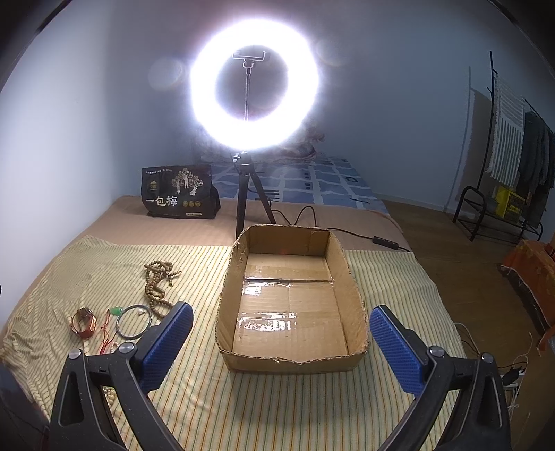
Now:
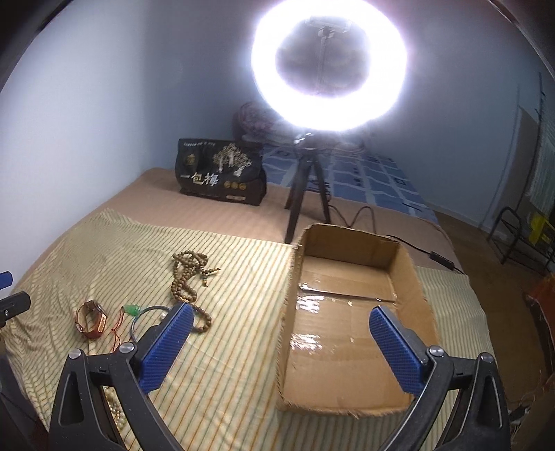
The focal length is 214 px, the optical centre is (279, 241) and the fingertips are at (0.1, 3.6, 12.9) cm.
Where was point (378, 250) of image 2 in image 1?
[311, 240]
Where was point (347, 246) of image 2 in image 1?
[284, 240]
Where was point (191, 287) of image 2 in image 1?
[160, 288]
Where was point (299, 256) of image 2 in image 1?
[241, 252]
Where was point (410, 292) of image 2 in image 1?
[339, 270]
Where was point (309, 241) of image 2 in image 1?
[251, 241]
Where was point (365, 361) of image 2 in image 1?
[302, 330]
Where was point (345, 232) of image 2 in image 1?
[279, 229]
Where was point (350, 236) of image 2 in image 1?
[284, 232]
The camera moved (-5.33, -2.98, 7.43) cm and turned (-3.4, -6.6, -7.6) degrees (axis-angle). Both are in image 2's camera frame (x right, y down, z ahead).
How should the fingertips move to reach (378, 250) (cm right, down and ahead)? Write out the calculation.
Match in image 1: (311, 240)
Lens distortion: too large to triangulate
Depth by eye ≈ 33.2 cm
Right of the camera ≈ 16.6 cm
Down from the camera ≈ 1.5 cm
Offset = (right, down, depth) - fingertips = (16.6, 1.5, 33.2) - (0.1, 3.6, 12.9) = (16.5, -2.1, 20.3) cm
Is that point where the fingertips would close? no
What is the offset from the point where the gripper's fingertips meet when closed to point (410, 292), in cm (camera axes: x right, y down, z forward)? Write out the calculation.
Match in image 1: (339, 270)
Lens distortion: too large to triangulate
Depth by eye ≈ 25.8 cm
Right of the camera ≈ 18.8 cm
Down from the camera ≈ 7.4 cm
Offset = (right, down, depth) - fingertips = (18.8, 7.4, 25.8) - (0.1, 3.6, 12.9) = (18.7, 3.8, 12.9) cm
Is that point where the fingertips would close? no
